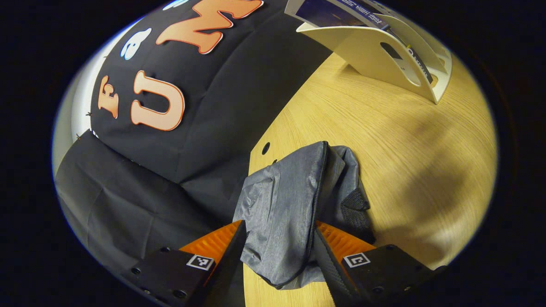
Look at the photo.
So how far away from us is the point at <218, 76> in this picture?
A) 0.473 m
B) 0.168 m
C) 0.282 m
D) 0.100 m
A
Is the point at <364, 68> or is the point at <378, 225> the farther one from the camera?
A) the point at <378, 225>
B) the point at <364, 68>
B
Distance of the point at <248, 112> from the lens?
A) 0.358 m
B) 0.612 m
B
